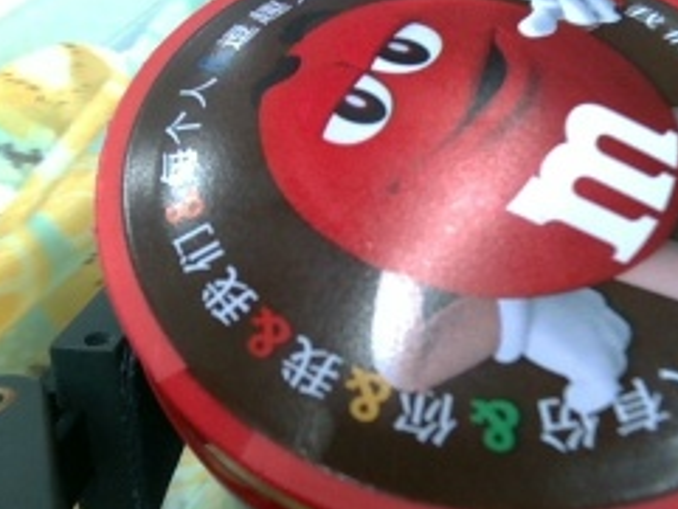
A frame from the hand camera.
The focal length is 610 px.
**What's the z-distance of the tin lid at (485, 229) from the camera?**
approximately 2.8 inches

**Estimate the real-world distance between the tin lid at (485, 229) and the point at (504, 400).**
approximately 0.8 inches

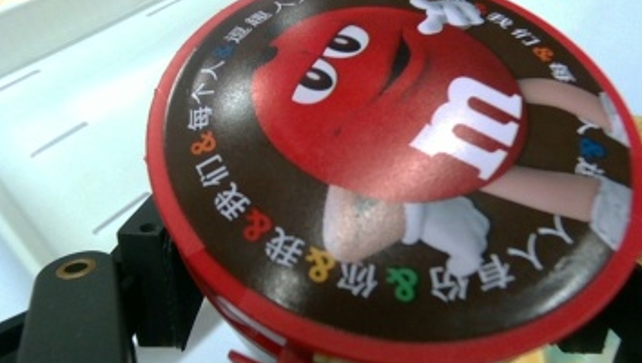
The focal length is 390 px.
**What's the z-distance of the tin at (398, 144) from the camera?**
approximately 2.8 inches

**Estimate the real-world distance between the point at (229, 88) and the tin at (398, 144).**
approximately 1.4 inches

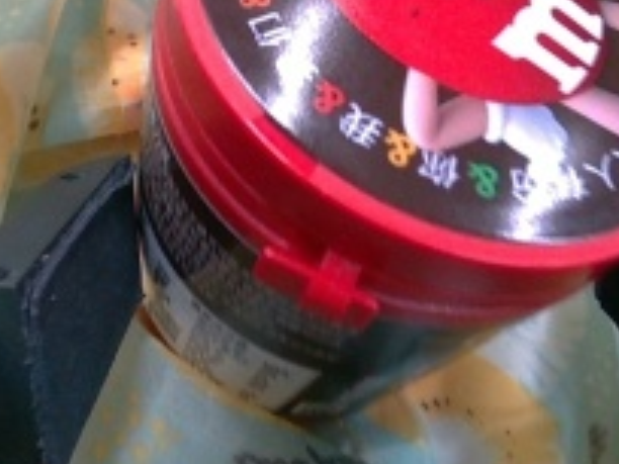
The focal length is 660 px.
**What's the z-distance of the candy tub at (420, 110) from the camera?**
approximately 2.4 inches

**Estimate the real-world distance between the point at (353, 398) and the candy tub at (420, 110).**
approximately 2.0 inches

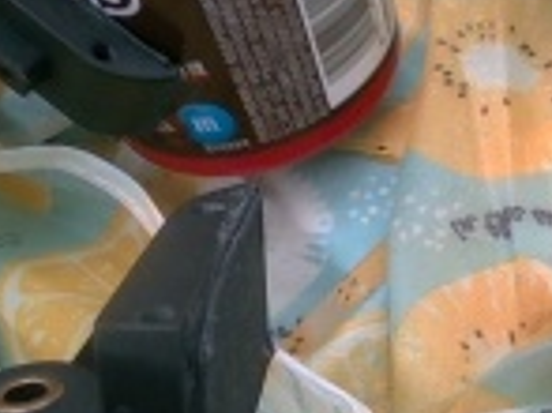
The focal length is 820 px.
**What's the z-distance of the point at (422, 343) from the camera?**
approximately 5.4 inches

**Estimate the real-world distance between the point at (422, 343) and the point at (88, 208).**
approximately 3.0 inches

